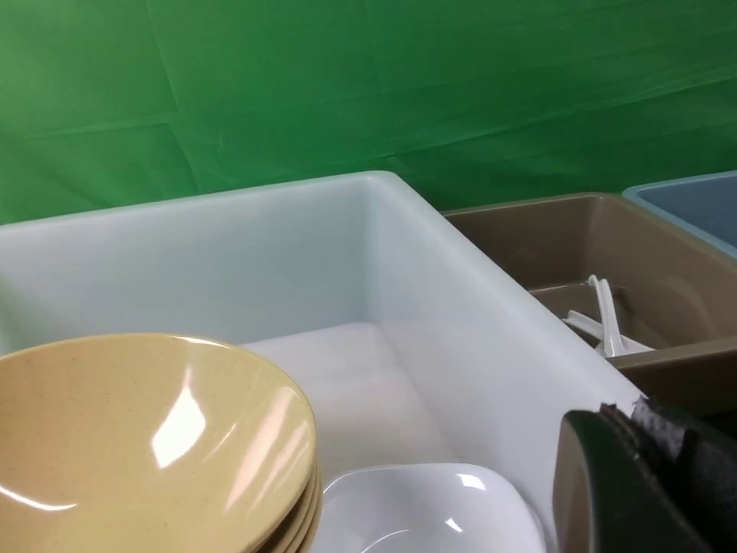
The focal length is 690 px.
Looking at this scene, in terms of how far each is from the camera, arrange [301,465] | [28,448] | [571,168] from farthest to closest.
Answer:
[571,168] → [28,448] → [301,465]

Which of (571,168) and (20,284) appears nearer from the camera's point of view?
(20,284)

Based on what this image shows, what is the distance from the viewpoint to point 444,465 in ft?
1.386

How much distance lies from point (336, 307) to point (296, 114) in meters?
0.188

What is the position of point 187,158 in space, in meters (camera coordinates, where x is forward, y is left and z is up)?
(0.636, 0.166, 0.108)

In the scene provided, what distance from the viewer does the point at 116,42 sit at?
0.583 metres

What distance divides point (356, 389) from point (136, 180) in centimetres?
27.8

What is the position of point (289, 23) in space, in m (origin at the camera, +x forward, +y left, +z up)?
(0.604, 0.068, 0.219)

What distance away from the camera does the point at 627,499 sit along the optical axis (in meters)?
0.091

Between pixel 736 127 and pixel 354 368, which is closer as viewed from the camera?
pixel 354 368

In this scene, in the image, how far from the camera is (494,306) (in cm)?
41.1

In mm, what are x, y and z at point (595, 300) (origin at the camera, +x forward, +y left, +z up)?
(709, -230, -25)

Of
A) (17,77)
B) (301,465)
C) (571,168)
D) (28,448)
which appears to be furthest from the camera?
(571,168)

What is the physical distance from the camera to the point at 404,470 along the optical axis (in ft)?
1.389

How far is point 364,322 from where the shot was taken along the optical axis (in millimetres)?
692

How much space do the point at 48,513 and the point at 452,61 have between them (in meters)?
0.499

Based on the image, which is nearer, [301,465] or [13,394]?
[301,465]

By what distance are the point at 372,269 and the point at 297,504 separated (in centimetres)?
35.1

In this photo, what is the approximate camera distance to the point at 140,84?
60.0 centimetres

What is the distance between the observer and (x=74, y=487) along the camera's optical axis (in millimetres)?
407

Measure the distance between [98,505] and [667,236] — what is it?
0.508 metres

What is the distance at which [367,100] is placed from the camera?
649 mm

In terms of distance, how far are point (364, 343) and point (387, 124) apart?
21.1 centimetres
